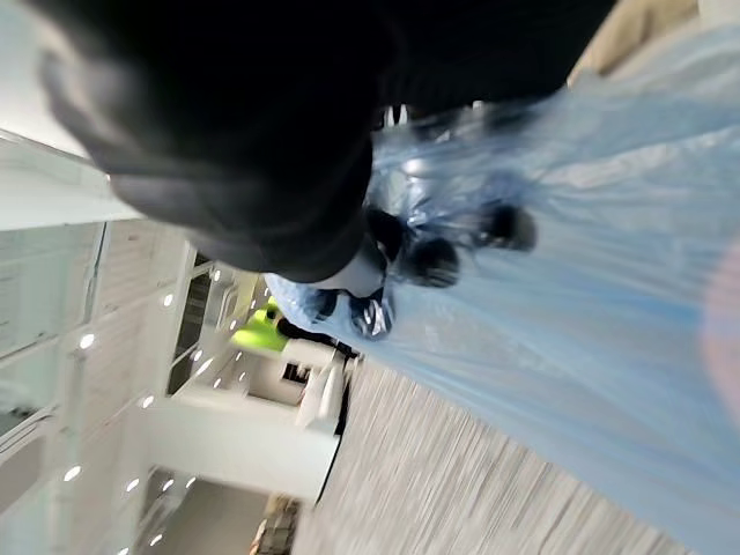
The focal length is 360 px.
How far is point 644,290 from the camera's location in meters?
0.130

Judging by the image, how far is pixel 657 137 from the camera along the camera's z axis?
5.11 inches

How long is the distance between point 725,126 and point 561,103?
5.2cm

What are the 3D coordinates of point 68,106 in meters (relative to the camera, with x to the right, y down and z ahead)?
(-0.034, -0.022, 0.043)

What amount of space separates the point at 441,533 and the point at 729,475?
1.488 meters

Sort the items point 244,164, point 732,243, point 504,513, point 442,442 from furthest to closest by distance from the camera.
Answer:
point 442,442 → point 504,513 → point 732,243 → point 244,164

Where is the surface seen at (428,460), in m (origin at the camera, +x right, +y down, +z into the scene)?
(0.329, 0.736, 1.601)

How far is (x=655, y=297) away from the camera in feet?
0.419

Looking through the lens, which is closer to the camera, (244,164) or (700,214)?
(244,164)

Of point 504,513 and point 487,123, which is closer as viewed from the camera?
point 487,123

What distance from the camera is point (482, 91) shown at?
0.216 ft

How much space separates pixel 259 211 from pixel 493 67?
0.149ft

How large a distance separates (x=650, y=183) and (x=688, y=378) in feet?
0.225

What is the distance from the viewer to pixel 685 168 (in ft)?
0.404

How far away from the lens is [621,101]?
13.2 centimetres

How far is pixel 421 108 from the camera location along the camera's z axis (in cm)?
6.9

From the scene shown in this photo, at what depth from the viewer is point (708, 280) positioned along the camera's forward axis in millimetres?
118

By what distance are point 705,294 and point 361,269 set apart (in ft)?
0.370

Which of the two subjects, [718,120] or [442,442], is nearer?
[718,120]

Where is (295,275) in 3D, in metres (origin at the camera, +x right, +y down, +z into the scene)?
(-0.013, -0.004, 0.080)

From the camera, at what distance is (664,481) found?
0.482 ft

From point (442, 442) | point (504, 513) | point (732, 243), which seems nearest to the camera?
point (732, 243)

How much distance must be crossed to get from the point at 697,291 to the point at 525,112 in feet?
0.283
